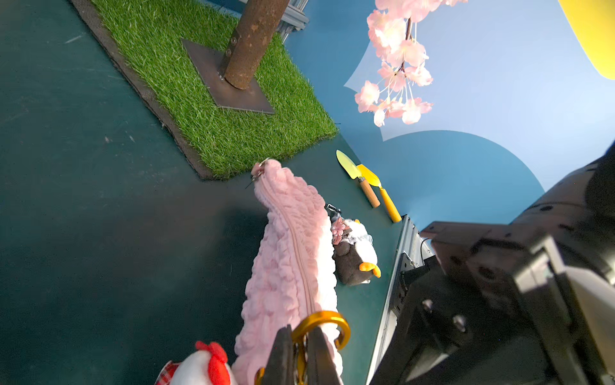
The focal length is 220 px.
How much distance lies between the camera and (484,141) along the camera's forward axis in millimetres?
540

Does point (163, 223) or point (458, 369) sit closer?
point (458, 369)

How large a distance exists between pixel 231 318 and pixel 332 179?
1.122 feet

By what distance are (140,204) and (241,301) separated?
0.472ft

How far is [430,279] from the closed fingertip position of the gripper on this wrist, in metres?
0.09

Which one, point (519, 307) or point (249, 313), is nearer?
point (519, 307)

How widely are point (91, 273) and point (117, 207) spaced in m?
0.06

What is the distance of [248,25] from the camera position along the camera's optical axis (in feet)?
1.07

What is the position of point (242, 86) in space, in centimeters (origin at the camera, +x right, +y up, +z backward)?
(-11.1, 20.1, -38.9)

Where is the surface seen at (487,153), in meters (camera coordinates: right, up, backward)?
(0.468, 0.124, -0.545)

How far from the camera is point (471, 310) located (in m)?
0.11

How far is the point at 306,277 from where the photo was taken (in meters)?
0.17

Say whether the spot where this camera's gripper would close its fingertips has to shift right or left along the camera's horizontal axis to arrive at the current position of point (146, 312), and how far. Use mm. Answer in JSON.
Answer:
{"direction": "left", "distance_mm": 139}

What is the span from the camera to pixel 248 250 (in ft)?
0.92

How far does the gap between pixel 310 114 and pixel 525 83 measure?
0.48 m

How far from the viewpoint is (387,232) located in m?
0.57

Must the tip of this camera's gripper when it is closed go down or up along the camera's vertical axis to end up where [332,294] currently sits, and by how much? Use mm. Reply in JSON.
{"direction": "down", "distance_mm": 21}

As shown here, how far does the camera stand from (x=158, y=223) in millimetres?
224

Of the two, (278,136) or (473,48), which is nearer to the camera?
(278,136)

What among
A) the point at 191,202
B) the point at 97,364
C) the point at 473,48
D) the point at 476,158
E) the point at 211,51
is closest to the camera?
the point at 97,364

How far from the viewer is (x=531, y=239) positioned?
88 millimetres

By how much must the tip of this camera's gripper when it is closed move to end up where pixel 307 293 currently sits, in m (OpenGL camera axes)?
(0.003, -0.013, -0.071)

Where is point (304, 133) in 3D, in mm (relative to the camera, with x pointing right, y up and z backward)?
(0, 150, -480)

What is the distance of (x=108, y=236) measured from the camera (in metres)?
0.19

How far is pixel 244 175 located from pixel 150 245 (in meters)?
0.15

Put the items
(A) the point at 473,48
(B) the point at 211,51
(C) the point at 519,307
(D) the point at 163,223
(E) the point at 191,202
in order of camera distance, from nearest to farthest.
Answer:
(C) the point at 519,307, (D) the point at 163,223, (E) the point at 191,202, (B) the point at 211,51, (A) the point at 473,48
